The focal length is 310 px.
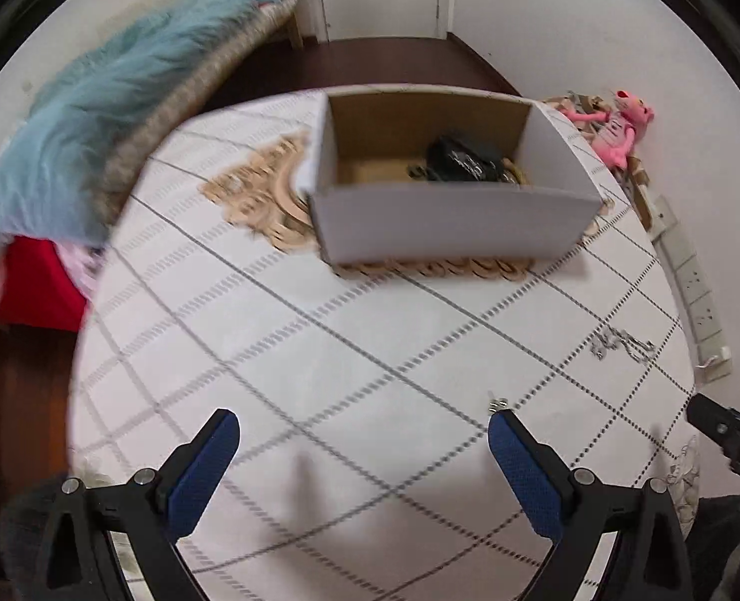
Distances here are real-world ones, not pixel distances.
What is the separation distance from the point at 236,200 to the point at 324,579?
289 mm

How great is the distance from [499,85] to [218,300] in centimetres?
164.2

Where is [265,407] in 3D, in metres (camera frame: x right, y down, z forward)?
(-0.061, 0.062, 0.164)

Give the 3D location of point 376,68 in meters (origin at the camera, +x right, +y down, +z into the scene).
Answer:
(0.047, -1.243, 1.290)

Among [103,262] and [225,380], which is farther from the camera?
[103,262]

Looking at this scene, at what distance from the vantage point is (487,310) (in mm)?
187

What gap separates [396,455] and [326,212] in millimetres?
135

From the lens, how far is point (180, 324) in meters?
0.190

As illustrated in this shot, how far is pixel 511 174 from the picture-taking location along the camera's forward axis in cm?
24.1

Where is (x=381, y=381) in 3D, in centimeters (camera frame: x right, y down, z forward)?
(0.7, 4.6, 17.0)

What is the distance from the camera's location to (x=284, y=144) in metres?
0.274

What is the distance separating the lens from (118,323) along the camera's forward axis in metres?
0.192

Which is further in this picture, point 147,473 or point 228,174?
point 228,174

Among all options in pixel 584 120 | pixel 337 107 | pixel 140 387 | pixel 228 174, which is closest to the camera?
pixel 140 387

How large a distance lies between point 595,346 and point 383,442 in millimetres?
160

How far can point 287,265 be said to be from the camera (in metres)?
0.207

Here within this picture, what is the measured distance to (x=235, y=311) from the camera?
0.632ft

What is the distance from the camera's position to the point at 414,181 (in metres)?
0.237

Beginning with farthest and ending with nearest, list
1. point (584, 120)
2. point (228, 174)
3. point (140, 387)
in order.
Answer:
point (584, 120), point (228, 174), point (140, 387)

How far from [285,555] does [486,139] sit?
0.340 meters

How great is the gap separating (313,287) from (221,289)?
6.9 centimetres

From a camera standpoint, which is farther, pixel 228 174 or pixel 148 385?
pixel 228 174

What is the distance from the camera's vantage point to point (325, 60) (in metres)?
1.390
